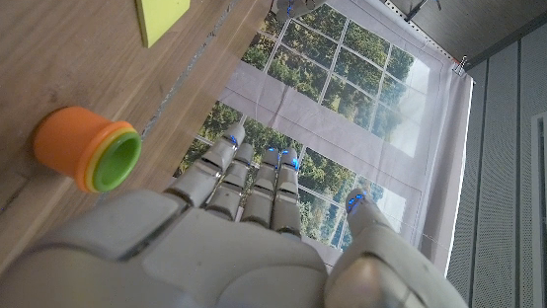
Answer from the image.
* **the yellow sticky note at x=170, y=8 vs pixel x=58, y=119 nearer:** Pixel x=58, y=119.
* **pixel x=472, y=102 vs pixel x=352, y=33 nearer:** Pixel x=352, y=33.
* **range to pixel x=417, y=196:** 0.72 meters.
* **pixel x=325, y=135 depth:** 0.69 meters.
